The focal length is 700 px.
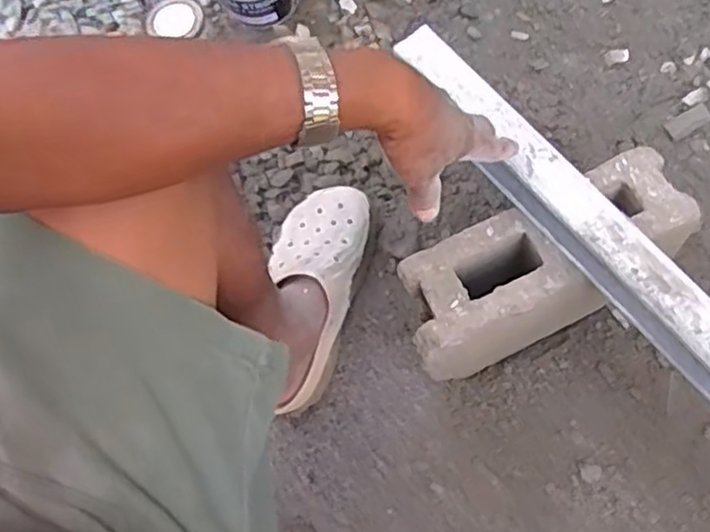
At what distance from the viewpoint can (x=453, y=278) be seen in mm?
653

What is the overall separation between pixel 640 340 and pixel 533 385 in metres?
0.139

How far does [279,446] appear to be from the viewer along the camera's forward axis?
814 millimetres

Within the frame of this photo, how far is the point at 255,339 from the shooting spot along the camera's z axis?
0.524 meters

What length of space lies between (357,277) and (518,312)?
285mm

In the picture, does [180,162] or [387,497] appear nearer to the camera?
[180,162]

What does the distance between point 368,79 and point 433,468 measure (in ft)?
1.627

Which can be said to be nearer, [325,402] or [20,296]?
[20,296]

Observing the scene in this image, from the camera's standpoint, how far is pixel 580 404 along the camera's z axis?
759 mm

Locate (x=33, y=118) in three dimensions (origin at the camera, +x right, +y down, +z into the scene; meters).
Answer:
(-0.143, -0.068, 0.345)

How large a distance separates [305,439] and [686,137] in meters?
0.604

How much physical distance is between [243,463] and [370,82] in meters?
0.269

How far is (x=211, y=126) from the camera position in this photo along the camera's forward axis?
1.235 feet

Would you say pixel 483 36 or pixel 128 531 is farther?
pixel 483 36

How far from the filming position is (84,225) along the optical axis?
42.0cm

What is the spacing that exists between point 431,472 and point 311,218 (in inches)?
13.01

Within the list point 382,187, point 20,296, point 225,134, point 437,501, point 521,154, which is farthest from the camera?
point 382,187

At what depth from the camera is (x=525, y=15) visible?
98.0cm

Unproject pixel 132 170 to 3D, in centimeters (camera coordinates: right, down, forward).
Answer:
(-11.1, -4.9, 38.0)

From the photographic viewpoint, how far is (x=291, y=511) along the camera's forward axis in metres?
0.789

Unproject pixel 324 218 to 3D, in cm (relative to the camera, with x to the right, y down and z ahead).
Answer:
(-3.2, -5.8, 86.1)

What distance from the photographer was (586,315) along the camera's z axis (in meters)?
0.797

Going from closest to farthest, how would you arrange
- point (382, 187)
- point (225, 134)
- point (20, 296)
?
point (225, 134)
point (20, 296)
point (382, 187)
